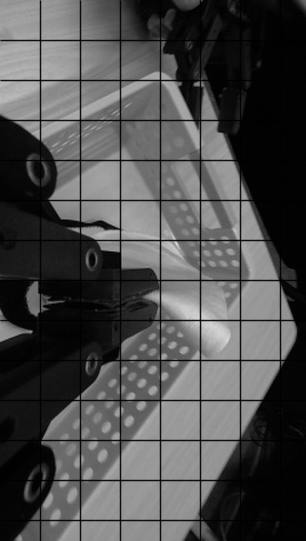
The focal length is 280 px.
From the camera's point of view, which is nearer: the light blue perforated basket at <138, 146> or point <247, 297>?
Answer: the light blue perforated basket at <138, 146>
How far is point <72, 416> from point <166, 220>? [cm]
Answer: 22.0 cm
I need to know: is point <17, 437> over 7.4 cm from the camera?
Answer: nope
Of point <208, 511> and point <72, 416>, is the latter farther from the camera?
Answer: nope
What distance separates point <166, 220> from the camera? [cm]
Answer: 31.5 cm
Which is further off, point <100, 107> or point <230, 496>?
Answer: point <230, 496>
